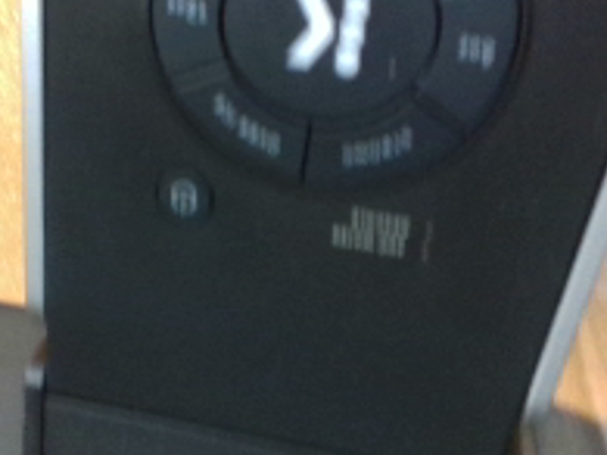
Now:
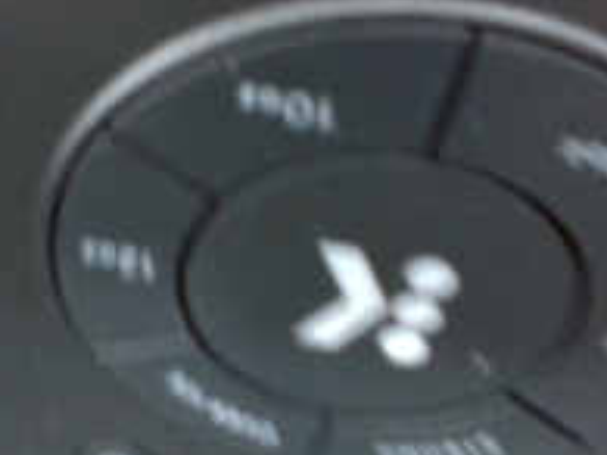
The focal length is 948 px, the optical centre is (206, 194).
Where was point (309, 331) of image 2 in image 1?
[294, 54]
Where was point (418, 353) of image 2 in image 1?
[355, 65]
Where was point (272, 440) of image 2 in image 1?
[274, 150]
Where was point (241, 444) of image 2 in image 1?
[255, 155]
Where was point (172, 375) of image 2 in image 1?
[217, 97]
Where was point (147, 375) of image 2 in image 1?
[202, 99]
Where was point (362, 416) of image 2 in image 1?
[328, 123]
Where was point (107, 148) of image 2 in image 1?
out of view
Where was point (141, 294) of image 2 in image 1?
[199, 32]
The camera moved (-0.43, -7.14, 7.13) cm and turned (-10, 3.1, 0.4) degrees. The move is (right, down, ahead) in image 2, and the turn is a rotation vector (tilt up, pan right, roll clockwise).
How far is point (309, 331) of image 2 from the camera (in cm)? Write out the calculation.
Same point in image 1: (294, 54)
Lens distortion: small
Corrected for the turn = (294, 54) rotated by (10, -3.1, -0.4) degrees = (243, -121)
Shift in y = -121 − 331 = -452 px
Pixels from centre = -121 − 194 = -315 px
Depth = (focal length × move down − pixels from centre × move ahead) / shift = (948 × (-7.14) − (-315) × 7.13) / (-452) = (-6768.72 − (-2245.95)) / (-452) = -4522.77 / (-452) = 10.0 cm
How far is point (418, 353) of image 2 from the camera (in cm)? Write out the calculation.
Same point in image 1: (355, 65)
Lens distortion: small
Corrected for the turn = (355, 65) rotated by (10, -3.1, -0.4) degrees = (306, -109)
Shift in y = -109 − 353 = -462 px
Pixels from centre = -109 − 194 = -303 px
Depth = (focal length × move down − pixels from centre × move ahead) / shift = (948 × (-7.14) − (-303) × 7.13) / (-462) = (-6768.72 − (-2160.39)) / (-462) = -4608.33 / (-462) = 10.0 cm
